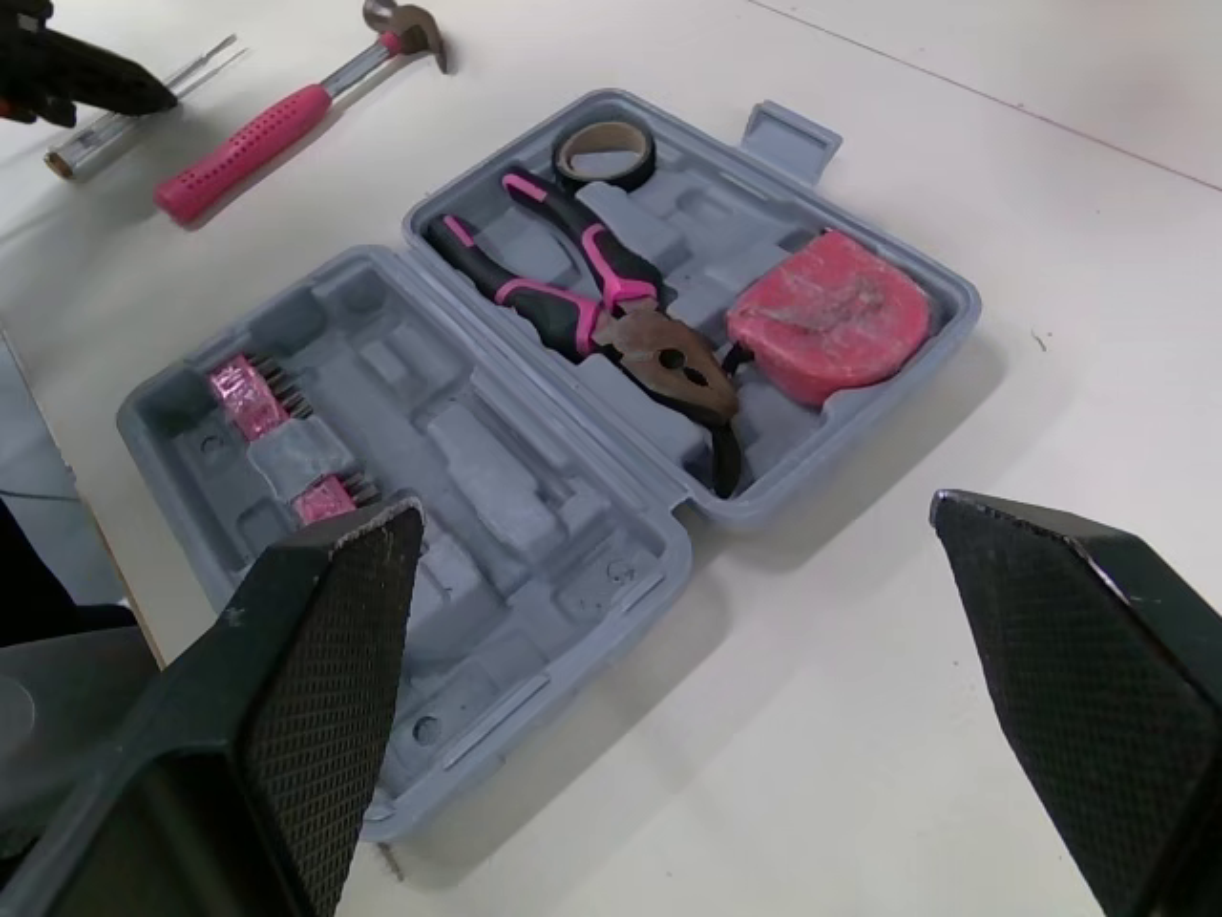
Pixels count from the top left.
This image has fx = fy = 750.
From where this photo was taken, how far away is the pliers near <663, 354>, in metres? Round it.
0.26
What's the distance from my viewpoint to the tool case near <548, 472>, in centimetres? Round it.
25
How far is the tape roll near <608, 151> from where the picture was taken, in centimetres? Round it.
33
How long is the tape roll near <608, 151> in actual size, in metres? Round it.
0.04
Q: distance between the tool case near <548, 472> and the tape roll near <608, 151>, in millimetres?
160
